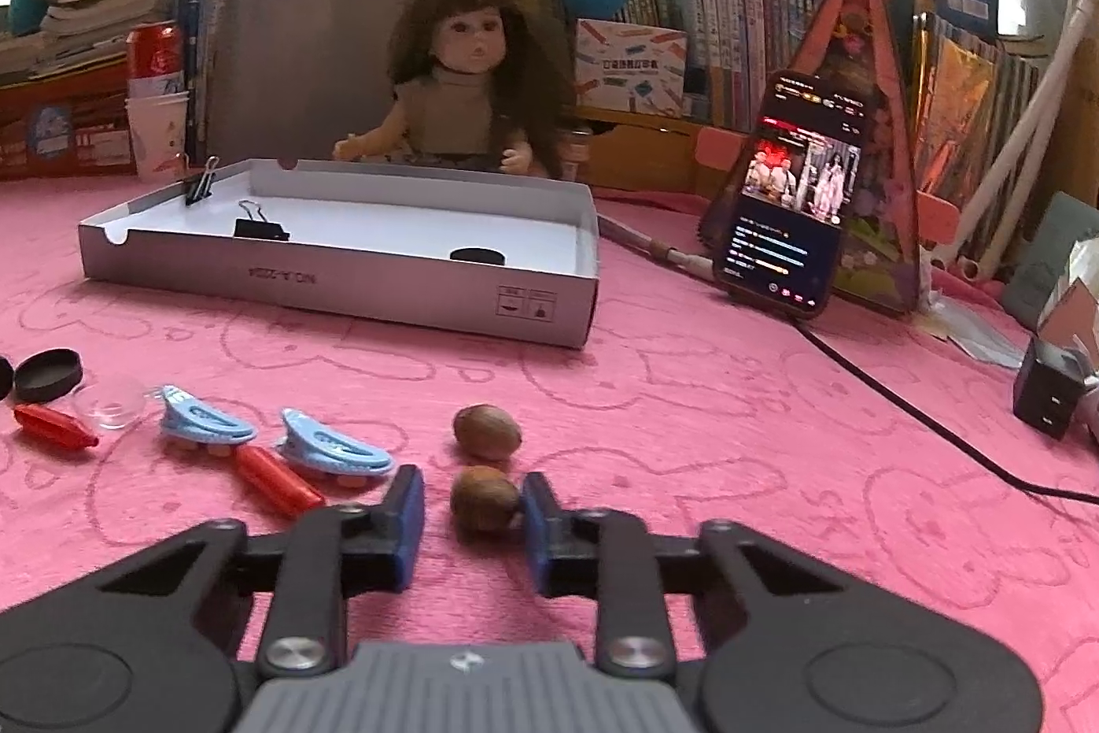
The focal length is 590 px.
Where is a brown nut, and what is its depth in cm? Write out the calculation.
Position in the image: (485, 433)
Edges: (454, 433), (521, 433)
Span in pixels = 521 - 454 = 67 px
Physical span: about 2.2 cm
Depth = focal length * physical span / span in pixels = 590 * 2.2 / 67 = 19.4 cm
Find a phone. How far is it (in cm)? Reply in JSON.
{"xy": [779, 252], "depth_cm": 33.3}
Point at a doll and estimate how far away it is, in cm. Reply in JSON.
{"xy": [481, 92], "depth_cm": 50.8}
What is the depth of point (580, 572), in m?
0.094
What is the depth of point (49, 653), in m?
0.046
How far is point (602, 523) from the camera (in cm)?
9.6
